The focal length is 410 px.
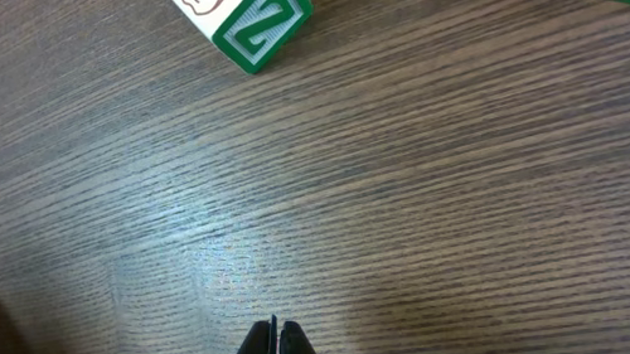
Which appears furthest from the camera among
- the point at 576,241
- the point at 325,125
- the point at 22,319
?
the point at 22,319

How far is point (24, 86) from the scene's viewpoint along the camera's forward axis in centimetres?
17.1

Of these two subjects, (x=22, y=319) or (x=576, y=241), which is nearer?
(x=576, y=241)

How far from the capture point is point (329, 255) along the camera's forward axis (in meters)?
0.13

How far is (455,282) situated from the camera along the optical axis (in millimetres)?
119

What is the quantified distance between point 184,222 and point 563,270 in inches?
4.61

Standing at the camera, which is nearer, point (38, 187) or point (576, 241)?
point (576, 241)

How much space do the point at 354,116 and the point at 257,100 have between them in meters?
0.03

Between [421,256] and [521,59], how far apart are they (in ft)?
0.20

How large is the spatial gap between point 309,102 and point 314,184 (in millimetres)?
27

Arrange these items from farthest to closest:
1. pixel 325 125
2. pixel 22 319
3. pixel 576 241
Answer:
pixel 22 319
pixel 325 125
pixel 576 241

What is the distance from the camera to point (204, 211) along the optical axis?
142mm

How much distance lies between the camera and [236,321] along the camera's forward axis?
0.14 meters

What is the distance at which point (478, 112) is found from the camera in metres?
0.12

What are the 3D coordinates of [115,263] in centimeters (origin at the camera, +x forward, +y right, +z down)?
(14.9, -7.7, 3.3)

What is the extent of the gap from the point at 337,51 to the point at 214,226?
0.235ft

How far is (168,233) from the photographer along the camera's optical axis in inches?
5.70

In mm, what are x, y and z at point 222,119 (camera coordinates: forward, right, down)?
(143, -33, -21)

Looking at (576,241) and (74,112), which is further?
(74,112)

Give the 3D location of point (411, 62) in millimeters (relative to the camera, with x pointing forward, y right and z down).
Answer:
(129, 29, -35)

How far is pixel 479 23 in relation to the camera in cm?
12.5

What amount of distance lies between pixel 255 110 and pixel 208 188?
0.03 m

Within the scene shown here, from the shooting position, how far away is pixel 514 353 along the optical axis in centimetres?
11.4
